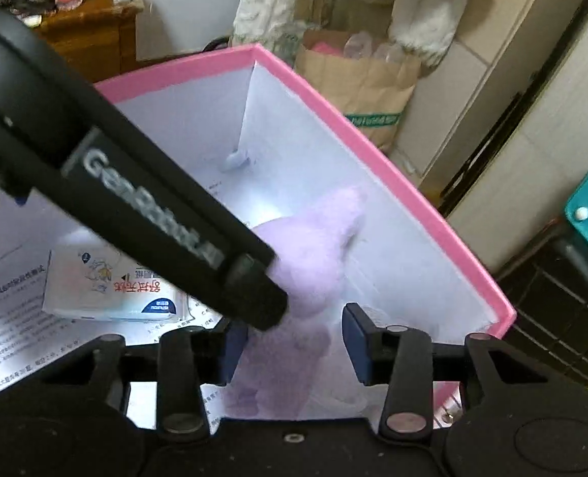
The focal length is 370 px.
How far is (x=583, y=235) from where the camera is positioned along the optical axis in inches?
21.90

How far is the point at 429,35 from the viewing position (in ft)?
2.78

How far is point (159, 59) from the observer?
48.24 inches

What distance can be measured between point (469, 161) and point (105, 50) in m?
1.12

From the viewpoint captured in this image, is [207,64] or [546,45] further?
[546,45]

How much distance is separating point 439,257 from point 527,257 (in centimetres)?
62.3

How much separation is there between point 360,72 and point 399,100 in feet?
0.53

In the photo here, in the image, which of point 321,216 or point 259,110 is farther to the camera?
point 259,110

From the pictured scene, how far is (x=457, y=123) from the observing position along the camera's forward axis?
99.6 cm

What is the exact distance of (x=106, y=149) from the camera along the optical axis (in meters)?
0.05

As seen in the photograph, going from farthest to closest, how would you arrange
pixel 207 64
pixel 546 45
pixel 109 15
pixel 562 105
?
pixel 546 45 → pixel 109 15 → pixel 562 105 → pixel 207 64

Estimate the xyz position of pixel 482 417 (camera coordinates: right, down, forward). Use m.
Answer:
(0.032, 0.030, 0.053)

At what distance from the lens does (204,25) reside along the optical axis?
120.5 centimetres

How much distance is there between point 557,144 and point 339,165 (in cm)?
75.1

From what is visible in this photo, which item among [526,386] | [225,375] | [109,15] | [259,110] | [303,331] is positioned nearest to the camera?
[526,386]

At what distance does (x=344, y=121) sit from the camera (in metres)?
0.19

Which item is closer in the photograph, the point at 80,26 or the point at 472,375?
the point at 472,375

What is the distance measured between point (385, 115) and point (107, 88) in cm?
89.1

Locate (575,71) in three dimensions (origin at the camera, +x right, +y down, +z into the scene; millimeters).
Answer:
(579, -339, 563)

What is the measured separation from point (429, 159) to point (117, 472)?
1209 millimetres

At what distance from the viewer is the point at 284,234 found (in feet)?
0.47

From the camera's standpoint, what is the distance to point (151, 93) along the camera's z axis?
0.621 ft

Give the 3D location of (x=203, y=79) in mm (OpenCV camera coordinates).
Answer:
(-54, -93, 206)
